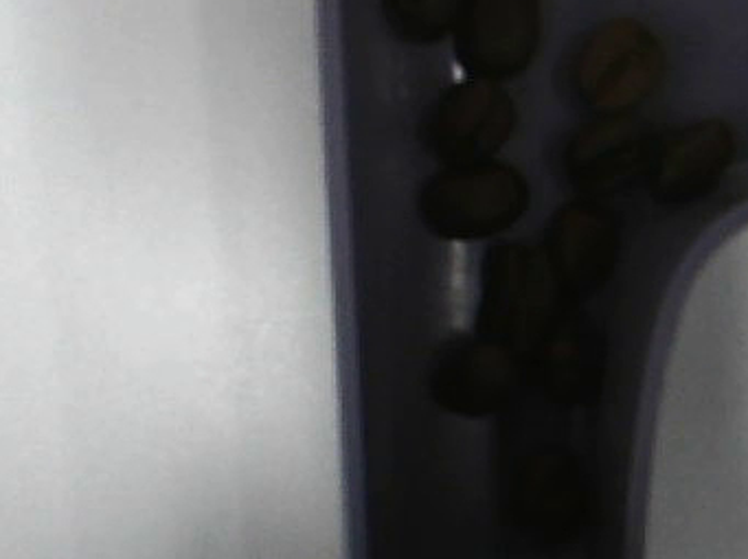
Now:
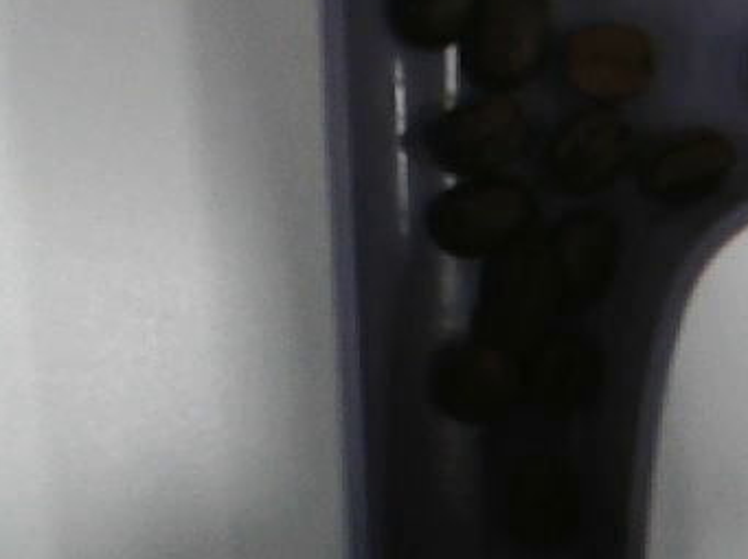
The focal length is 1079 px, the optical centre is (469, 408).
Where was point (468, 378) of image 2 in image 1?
moved
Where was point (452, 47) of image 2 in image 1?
moved
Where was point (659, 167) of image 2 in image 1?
moved
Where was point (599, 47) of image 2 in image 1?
moved
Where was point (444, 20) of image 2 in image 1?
moved
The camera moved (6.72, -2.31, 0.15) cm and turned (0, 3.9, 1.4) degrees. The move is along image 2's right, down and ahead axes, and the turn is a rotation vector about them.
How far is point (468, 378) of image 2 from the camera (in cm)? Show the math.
In image 1: it moved, so can't triangulate
Estimated depth ≈ 12.0 cm
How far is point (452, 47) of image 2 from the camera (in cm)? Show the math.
In image 1: it moved, so can't triangulate
Estimated depth ≈ 11.8 cm
